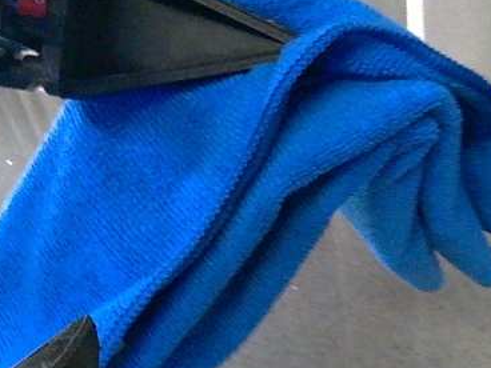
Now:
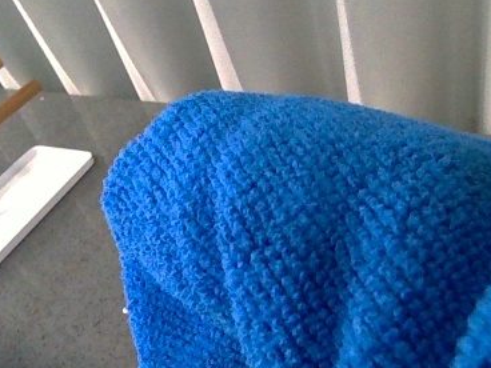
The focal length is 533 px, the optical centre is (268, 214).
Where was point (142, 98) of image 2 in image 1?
hidden
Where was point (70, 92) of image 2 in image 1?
hidden
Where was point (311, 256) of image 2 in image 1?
moved
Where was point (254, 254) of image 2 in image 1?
moved
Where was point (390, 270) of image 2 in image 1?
moved
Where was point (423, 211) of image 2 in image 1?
moved
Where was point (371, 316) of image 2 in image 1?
moved
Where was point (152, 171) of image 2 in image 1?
moved
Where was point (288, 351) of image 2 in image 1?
moved
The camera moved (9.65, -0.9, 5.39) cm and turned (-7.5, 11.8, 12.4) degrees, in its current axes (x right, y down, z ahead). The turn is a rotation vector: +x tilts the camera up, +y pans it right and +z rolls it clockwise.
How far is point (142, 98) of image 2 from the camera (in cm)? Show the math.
In image 1: hidden, so can't triangulate
Depth by eye ≈ 73.9 cm
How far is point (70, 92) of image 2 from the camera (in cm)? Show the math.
In image 1: hidden, so can't triangulate
Depth by eye ≈ 81.4 cm
